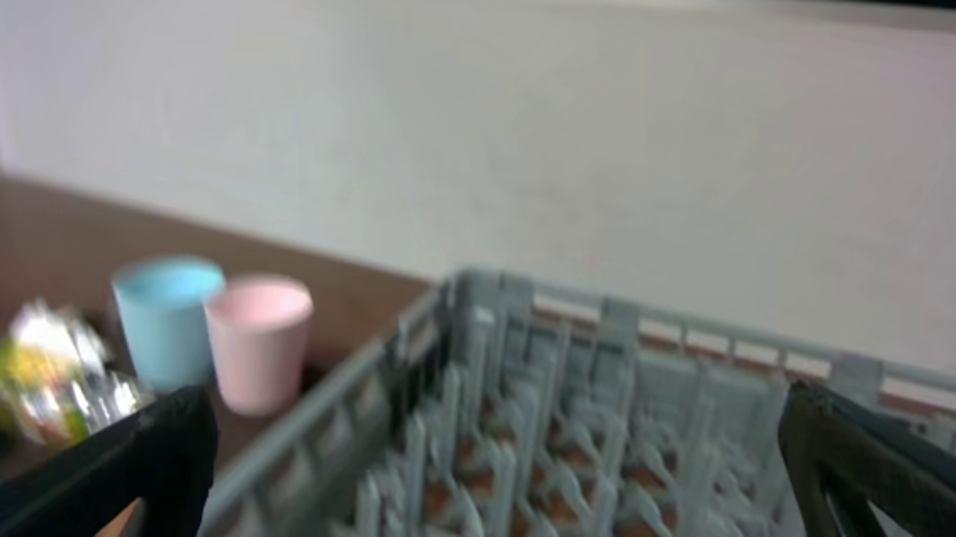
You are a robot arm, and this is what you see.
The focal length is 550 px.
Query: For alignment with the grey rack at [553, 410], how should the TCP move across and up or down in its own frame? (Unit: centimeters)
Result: right by 4.1 centimetres; down by 25.4 centimetres
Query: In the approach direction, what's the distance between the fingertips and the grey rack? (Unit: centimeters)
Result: 28.0 centimetres
